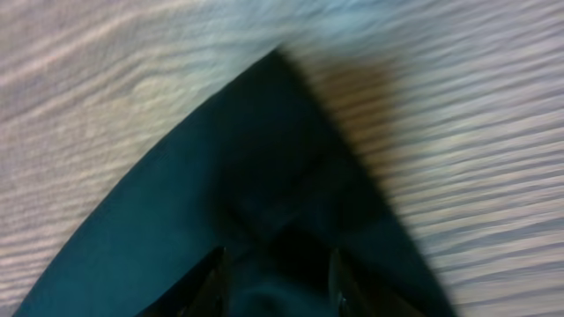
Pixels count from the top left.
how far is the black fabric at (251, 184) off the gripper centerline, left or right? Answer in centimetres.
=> I'd say 1.0 centimetres to the left.
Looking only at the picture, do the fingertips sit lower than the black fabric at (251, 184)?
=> Yes.
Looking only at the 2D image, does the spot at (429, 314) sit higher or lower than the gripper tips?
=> The spot at (429, 314) is lower in the 2D image.
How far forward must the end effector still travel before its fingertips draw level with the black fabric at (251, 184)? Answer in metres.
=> 0.020 metres more.
